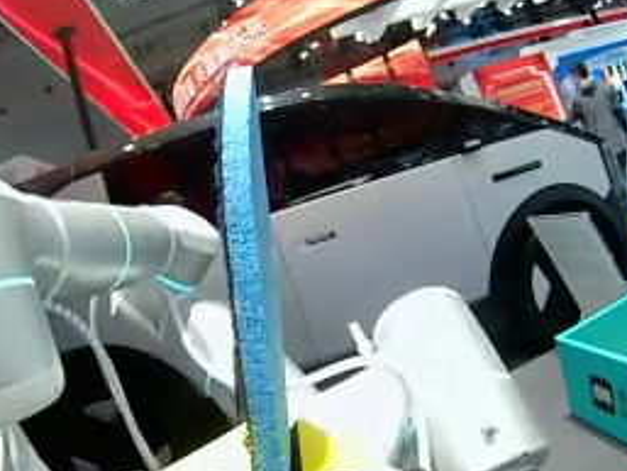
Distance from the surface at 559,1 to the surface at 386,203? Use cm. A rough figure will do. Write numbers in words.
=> six hundred fourteen centimetres
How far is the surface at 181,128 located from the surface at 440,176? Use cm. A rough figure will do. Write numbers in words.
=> one hundred forty-five centimetres
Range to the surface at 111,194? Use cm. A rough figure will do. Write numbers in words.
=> two hundred seventy-one centimetres
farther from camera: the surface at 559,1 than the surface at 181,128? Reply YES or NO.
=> YES
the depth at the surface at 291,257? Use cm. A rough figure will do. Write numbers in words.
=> two hundred sixty-eight centimetres
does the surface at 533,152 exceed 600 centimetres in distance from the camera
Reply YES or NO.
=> NO
